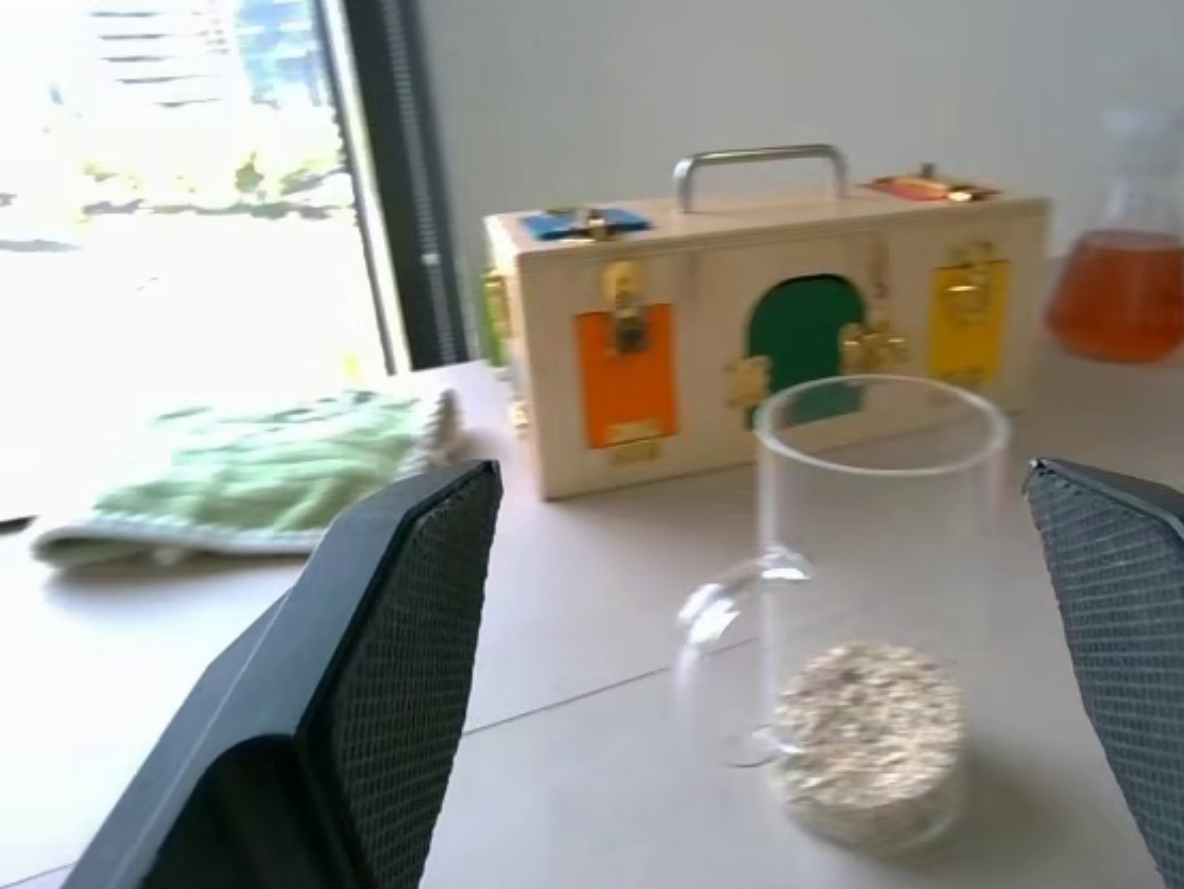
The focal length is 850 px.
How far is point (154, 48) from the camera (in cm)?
93.0
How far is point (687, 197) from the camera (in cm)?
45.6
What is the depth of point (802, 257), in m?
0.424
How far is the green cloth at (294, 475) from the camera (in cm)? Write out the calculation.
Real span ≈ 17.0 cm
Edges: (92, 497), (449, 459)
Span in pixels = √((449 - 92)² + (497 - 459)²) = 359 px
Depth = focal length × real span / span in pixels = 850 × 17.0 / 359 = 40.3 cm
